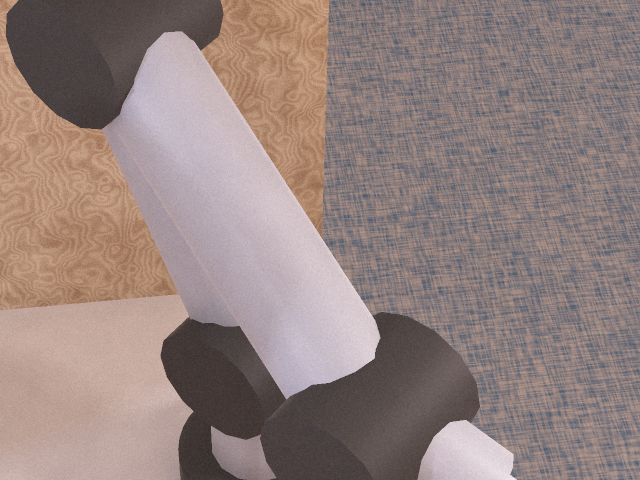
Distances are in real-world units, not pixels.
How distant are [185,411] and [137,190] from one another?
0.840 feet

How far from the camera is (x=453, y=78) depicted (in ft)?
8.385

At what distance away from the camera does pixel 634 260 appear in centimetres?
228.4

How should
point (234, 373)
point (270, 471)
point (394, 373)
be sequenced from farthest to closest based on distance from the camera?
1. point (270, 471)
2. point (234, 373)
3. point (394, 373)

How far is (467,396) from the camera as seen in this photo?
812mm

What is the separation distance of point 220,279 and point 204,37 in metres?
0.136

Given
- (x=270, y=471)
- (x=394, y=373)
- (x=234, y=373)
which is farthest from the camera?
(x=270, y=471)

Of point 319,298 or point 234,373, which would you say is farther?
point 234,373

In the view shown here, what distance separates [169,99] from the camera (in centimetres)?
81.0

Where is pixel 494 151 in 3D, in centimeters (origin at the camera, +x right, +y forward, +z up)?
(27.0, 243.8, 13.7)

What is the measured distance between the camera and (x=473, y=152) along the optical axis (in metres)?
2.435

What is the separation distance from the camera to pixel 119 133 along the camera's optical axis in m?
0.834

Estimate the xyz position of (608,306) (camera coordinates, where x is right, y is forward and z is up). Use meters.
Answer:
(0.407, 2.222, -0.094)

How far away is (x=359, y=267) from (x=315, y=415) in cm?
149.3

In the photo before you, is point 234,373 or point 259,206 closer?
point 259,206

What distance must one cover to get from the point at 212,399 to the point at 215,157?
0.618ft

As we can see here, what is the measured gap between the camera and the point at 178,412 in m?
1.083

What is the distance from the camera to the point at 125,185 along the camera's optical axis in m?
1.071

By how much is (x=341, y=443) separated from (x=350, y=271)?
1.496 metres

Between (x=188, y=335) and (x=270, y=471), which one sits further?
(x=270, y=471)

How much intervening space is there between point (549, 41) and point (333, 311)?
1901 mm

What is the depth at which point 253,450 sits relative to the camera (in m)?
0.980

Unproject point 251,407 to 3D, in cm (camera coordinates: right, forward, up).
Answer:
(-4.0, 91.2, -9.7)
